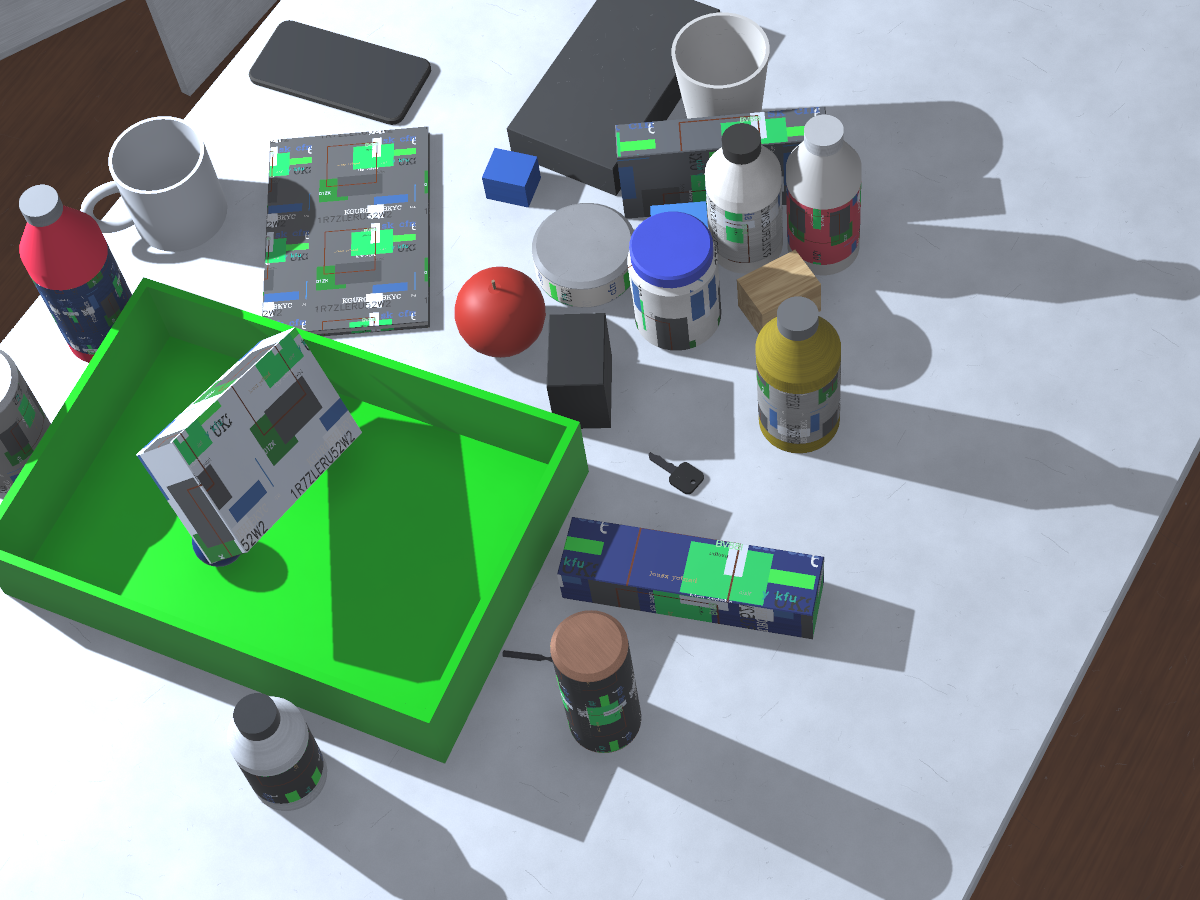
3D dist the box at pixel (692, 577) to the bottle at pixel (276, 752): 0.3m
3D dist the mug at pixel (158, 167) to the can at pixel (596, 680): 0.7m
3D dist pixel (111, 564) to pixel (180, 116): 1.3m
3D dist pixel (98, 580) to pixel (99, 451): 0.1m
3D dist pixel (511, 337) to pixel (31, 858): 0.5m
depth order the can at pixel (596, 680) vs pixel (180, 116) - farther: pixel (180, 116)
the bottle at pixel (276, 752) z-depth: 1.5m
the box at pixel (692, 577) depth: 1.6m
